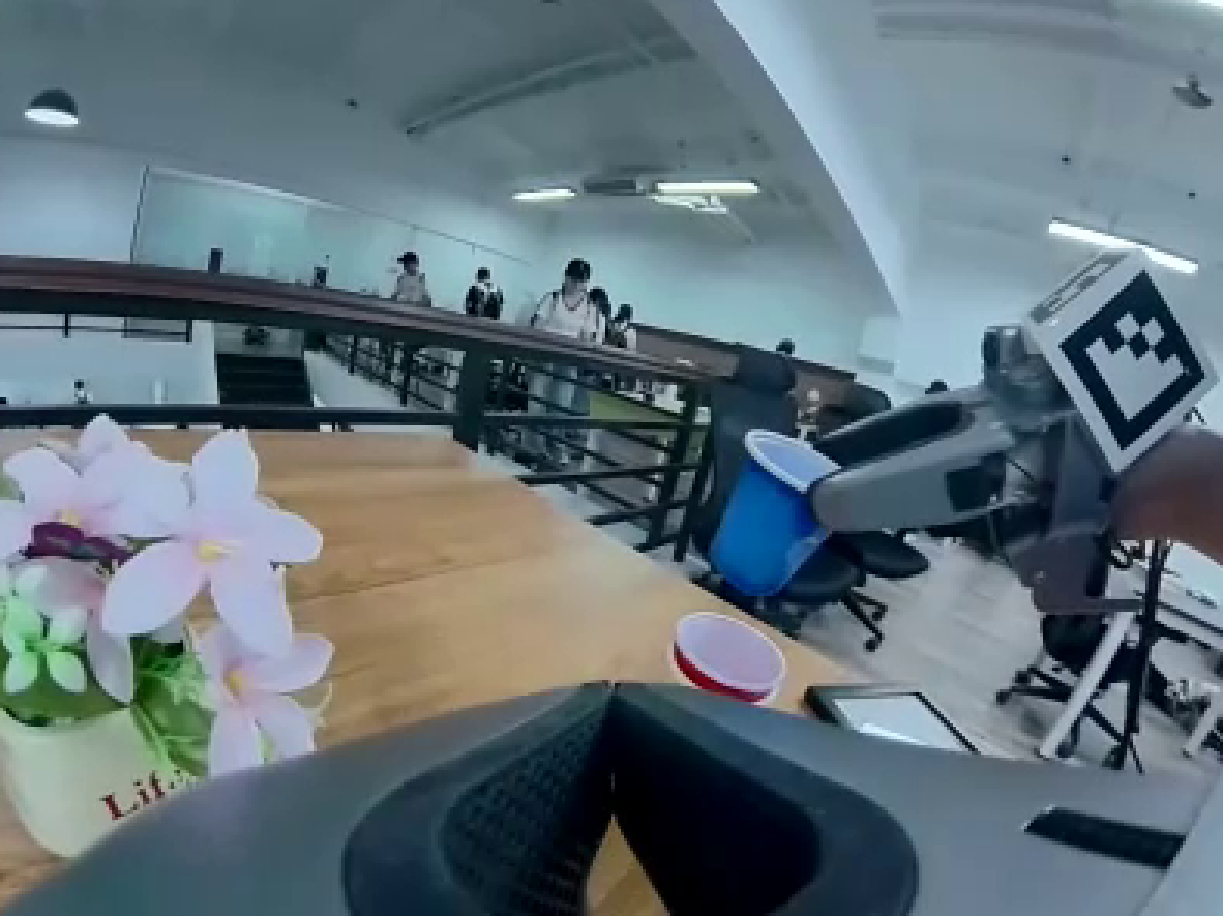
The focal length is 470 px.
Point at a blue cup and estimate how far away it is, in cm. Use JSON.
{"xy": [765, 541], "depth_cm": 23.5}
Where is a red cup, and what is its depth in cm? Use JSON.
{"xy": [721, 656], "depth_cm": 29.9}
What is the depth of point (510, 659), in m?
0.352
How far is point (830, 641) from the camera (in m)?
2.049
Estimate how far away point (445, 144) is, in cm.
514.9
